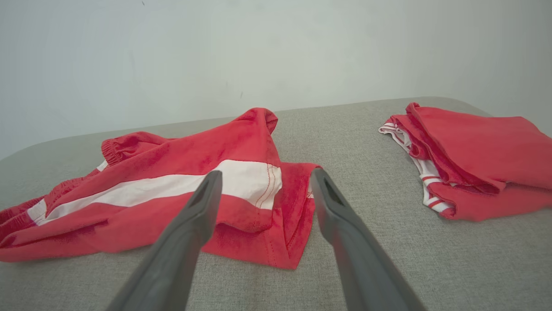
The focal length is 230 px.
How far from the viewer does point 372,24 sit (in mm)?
555

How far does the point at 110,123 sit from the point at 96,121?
0.147ft

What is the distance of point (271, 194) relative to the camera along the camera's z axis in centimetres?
19.9

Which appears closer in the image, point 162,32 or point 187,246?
point 187,246

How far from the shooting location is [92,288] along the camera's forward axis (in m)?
0.182

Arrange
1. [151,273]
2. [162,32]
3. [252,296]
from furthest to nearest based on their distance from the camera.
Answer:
[162,32] > [252,296] > [151,273]

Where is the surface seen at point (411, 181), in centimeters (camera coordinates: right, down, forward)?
(14.6, 2.8, 23.6)

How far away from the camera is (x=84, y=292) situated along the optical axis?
180 mm

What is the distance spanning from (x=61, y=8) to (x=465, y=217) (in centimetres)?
90.0

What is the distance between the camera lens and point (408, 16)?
543 millimetres

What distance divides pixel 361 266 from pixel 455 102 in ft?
1.766

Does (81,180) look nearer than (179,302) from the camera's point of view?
No

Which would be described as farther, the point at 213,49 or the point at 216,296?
the point at 213,49

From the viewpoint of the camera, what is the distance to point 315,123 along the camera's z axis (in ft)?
1.254

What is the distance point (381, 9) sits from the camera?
0.539 meters

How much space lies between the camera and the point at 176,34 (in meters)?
0.578

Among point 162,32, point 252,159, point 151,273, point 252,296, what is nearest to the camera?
point 151,273

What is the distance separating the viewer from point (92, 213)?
8.12 inches

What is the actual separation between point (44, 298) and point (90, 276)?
43 mm

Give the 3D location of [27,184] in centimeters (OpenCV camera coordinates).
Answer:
(-37.4, 4.2, 31.5)

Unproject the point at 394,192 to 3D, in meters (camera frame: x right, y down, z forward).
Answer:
(0.122, 0.038, 0.226)

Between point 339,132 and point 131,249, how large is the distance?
0.986ft

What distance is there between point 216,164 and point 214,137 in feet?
0.103
